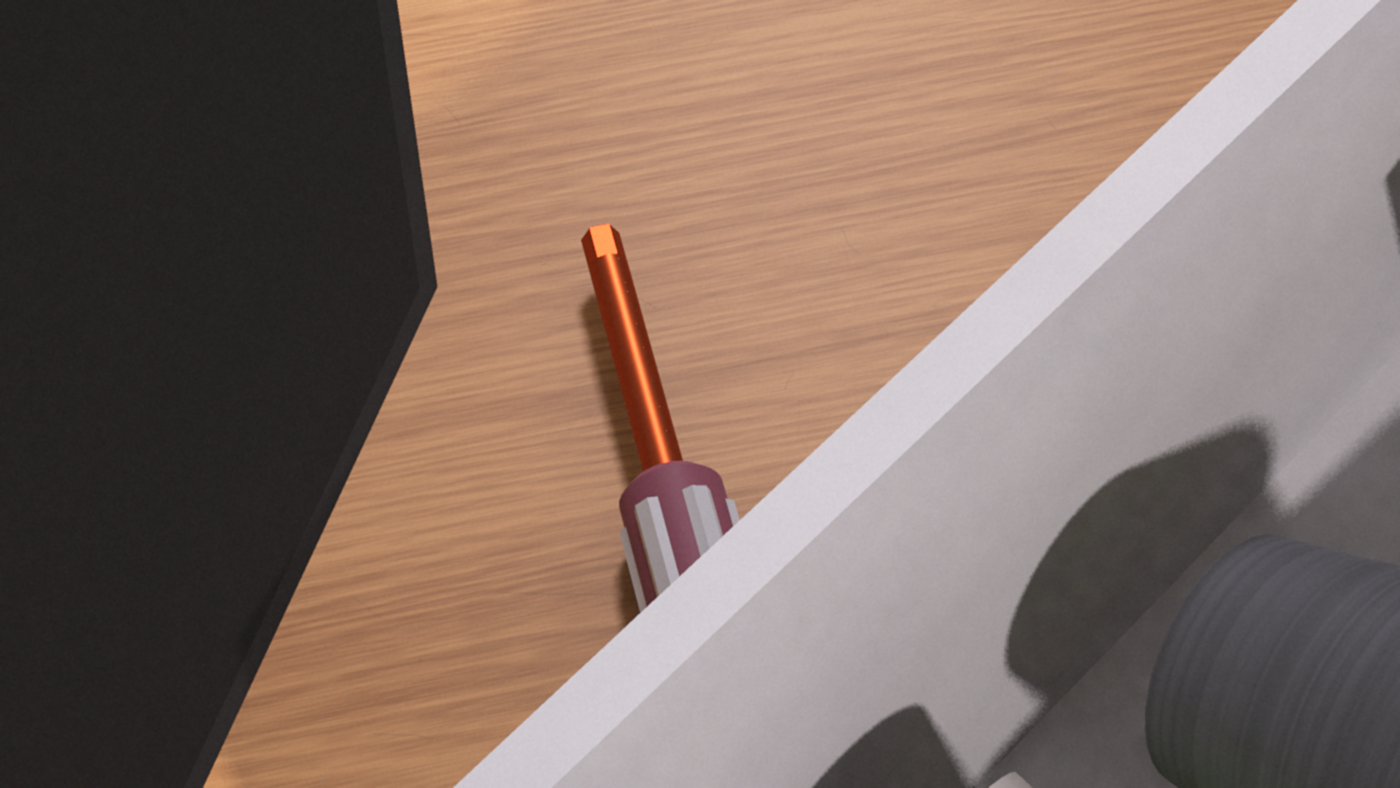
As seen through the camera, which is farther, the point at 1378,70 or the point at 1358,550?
the point at 1358,550

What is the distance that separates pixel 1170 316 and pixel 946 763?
11.4cm

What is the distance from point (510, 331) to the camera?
29.33 inches

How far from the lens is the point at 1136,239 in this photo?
0.546 metres

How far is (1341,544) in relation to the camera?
702 millimetres

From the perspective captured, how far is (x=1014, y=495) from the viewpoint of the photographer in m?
0.575

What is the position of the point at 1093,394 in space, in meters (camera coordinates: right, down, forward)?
(0.074, 0.000, 0.577)

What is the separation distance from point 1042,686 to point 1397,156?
136 mm

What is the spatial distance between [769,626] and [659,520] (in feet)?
0.557

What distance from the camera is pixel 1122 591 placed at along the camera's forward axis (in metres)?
0.669

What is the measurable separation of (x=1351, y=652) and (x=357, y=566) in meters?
0.258

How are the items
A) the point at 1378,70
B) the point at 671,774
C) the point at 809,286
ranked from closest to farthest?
the point at 671,774, the point at 1378,70, the point at 809,286

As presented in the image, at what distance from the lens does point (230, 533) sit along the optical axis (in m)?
0.550

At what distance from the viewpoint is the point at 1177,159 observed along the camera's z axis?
0.553 meters

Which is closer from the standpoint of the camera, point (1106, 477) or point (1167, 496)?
point (1106, 477)

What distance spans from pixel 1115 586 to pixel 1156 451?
0.045 m

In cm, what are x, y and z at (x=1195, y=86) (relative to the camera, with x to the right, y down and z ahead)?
(12.7, -7.9, 78.7)

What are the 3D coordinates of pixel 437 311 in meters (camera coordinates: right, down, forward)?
(-0.064, -0.020, 0.749)

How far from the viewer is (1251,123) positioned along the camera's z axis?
55.8cm

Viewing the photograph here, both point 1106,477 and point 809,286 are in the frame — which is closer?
point 1106,477

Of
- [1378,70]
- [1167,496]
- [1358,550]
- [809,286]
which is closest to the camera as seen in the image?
[1378,70]

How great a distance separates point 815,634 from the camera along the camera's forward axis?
0.534 metres

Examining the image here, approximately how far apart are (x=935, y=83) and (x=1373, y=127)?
0.189m
